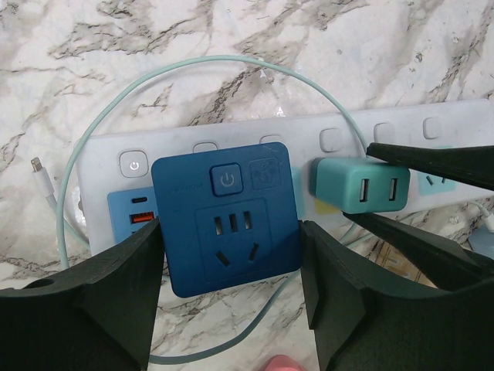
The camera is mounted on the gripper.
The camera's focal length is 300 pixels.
Question: Which side of the image, right or left, is nearer to the plug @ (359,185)?
Answer: Right

Question: Suppose the image were accidentally flipped horizontally. Would the plug then show up to the right or left of the dark blue adapter block @ (225,201)?
Answer: Left

